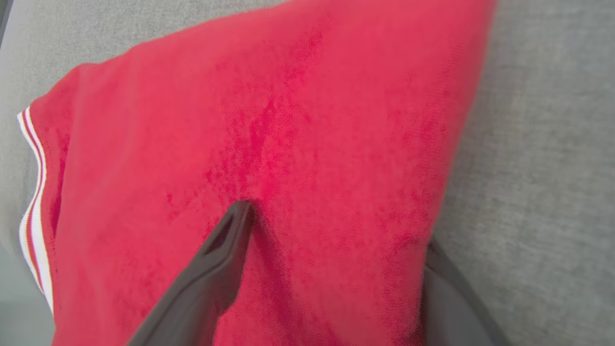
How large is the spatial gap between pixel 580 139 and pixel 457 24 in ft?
0.127

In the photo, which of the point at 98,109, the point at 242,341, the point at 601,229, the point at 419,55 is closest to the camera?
the point at 601,229

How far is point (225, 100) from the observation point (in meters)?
0.115

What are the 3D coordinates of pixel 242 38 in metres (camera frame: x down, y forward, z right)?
(-0.044, 0.111, -0.021)

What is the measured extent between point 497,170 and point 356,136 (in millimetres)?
36

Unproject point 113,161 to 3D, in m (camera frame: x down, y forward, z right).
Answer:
(-0.005, 0.146, -0.084)

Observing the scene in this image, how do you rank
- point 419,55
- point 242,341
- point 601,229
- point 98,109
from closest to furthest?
point 601,229
point 419,55
point 242,341
point 98,109

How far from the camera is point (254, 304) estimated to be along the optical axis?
10.5 centimetres

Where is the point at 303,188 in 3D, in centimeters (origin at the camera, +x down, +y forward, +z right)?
(0.5, 9.9, -0.1)

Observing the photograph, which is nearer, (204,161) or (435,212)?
(435,212)

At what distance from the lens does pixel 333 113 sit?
9.6 cm

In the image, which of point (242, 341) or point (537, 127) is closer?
point (537, 127)

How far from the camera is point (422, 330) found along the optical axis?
0.079 metres

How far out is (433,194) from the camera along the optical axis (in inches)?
3.20

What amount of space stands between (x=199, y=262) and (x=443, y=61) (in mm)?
77

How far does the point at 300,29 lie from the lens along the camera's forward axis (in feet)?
0.338

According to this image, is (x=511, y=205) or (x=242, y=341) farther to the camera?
(x=242, y=341)

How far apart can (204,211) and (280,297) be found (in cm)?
4.0

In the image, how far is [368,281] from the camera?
85 mm

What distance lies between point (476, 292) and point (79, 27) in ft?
0.951

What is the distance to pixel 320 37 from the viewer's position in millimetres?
100

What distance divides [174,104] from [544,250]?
0.123m

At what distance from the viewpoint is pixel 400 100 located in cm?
8.7
